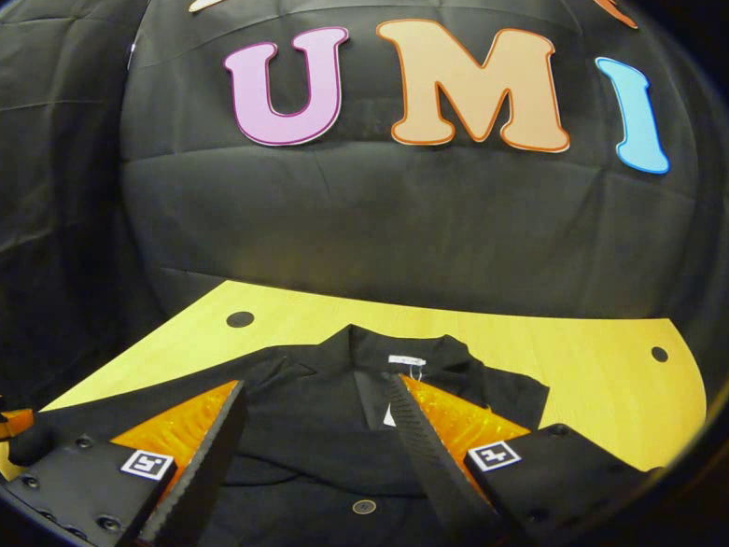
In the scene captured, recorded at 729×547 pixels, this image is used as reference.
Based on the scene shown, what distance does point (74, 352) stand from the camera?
58.2cm

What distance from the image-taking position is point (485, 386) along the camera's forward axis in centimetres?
37.1

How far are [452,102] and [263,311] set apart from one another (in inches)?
23.63

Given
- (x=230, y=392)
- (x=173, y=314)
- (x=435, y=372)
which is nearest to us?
(x=230, y=392)

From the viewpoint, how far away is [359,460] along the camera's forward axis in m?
0.265

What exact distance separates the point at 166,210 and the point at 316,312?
58.3 cm

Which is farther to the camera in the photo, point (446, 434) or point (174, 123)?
point (174, 123)

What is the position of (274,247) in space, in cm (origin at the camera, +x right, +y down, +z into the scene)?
(-21.1, -7.2, 70.9)

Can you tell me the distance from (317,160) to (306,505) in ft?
2.148

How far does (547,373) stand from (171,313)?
1098 mm

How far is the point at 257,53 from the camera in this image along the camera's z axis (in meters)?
0.515

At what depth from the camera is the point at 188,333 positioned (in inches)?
19.34

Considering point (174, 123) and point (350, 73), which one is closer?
point (350, 73)

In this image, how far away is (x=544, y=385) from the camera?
0.344 m

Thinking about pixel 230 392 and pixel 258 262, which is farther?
pixel 258 262

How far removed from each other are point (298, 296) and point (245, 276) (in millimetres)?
200

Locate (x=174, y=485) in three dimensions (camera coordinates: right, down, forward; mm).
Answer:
(-48, 67, 51)

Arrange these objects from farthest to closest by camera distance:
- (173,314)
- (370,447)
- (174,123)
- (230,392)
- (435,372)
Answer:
(173,314) → (174,123) → (435,372) → (370,447) → (230,392)

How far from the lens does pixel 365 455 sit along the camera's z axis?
0.272 meters

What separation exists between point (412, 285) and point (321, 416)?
0.395m

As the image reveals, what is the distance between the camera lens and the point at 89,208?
62.2 cm

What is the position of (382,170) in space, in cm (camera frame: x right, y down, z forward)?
(4.1, -23.0, 57.8)

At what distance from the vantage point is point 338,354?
1.447 ft
